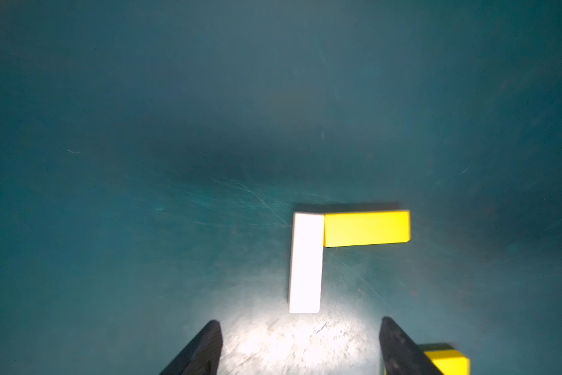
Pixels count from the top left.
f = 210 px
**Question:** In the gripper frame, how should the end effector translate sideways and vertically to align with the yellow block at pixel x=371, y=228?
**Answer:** Move 7.0cm to the right and 3.7cm down.

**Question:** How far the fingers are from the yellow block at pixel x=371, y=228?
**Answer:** The gap is 13.6cm.

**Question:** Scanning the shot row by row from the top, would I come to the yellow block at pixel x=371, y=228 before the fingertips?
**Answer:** Yes.

